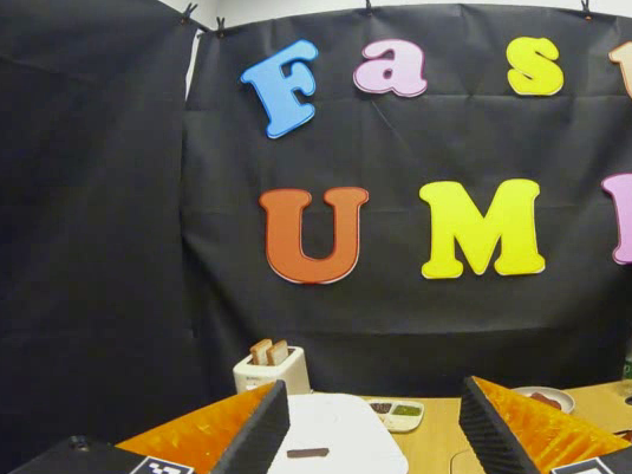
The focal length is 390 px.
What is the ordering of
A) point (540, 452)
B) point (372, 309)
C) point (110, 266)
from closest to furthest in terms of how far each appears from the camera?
point (540, 452)
point (110, 266)
point (372, 309)

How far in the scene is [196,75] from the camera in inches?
43.15

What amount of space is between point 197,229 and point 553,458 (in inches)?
42.00

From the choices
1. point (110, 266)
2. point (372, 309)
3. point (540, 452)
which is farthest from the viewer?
point (372, 309)

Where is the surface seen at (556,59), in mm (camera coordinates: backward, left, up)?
(-840, -696, 609)

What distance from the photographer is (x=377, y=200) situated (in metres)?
0.998

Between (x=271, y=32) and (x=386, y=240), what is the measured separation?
869mm

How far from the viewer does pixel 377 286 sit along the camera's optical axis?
97.7 cm

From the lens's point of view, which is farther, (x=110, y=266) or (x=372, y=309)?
(x=372, y=309)

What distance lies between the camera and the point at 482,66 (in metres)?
0.916

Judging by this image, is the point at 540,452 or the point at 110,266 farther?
the point at 110,266

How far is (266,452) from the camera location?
0.114m

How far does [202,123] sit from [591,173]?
1.142 m

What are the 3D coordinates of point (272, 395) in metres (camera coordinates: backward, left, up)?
(-0.135, 0.019, -0.069)

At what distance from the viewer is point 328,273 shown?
1.011 m

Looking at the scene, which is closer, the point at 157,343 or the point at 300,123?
the point at 157,343

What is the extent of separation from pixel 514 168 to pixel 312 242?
0.598 m

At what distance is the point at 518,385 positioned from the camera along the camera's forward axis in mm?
831

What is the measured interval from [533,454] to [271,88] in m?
1.171

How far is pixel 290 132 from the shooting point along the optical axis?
3.497 feet

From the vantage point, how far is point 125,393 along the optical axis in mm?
794

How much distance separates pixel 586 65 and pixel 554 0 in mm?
480

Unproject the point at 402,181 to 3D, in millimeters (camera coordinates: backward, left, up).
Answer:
(-984, -229, 170)
